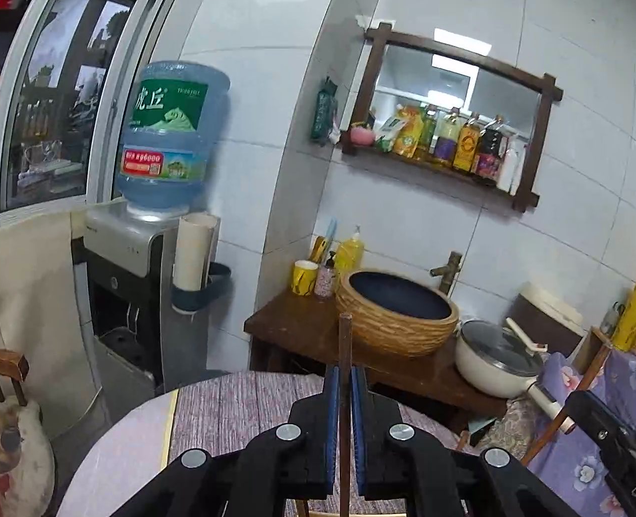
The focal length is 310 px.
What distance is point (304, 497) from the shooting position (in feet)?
0.186

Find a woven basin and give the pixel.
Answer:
(397, 312)

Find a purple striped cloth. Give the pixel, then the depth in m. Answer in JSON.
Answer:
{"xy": [235, 409], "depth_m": 0.515}

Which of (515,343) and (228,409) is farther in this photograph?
(515,343)

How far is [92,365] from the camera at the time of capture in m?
0.817

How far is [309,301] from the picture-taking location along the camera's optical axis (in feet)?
3.483

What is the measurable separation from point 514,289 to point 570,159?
585 mm

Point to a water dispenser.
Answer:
[145, 279]

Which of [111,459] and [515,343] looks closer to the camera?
[111,459]

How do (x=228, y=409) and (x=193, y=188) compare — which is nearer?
(x=228, y=409)

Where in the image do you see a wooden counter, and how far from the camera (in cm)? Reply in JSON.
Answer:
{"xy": [295, 324], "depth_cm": 89.4}

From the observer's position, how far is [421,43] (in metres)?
0.899

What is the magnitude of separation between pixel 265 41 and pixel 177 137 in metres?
0.389

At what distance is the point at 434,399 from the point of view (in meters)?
0.773

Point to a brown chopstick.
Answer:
(344,355)

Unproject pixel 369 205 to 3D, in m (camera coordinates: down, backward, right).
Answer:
(-0.201, -1.137, 0.193)

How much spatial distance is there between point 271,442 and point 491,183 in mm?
1048

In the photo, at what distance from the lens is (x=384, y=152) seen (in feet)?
3.257

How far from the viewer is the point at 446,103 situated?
3.157 ft

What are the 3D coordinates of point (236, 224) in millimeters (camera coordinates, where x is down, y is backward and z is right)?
(-101, -868, -238)

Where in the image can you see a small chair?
(0, 439)

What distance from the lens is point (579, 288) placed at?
91.5 cm

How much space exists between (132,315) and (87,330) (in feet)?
0.889
